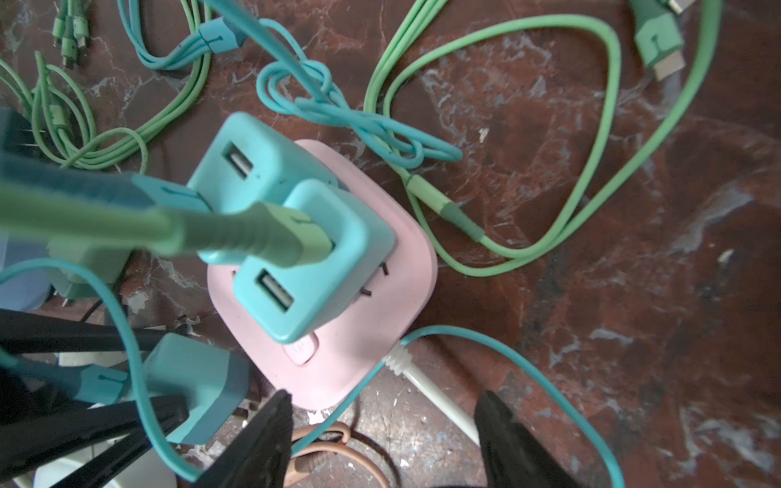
Is the plug near <253, 165> on the left or right of the gripper as seen in the photo? -> left
how far in front of the tool tip is the plug near <253, 165>, along the approach
In cm, please. -> about 1.7 cm
vertical gripper-frame offset to the plug near <253, 165> in cm? -> 7.2 cm up
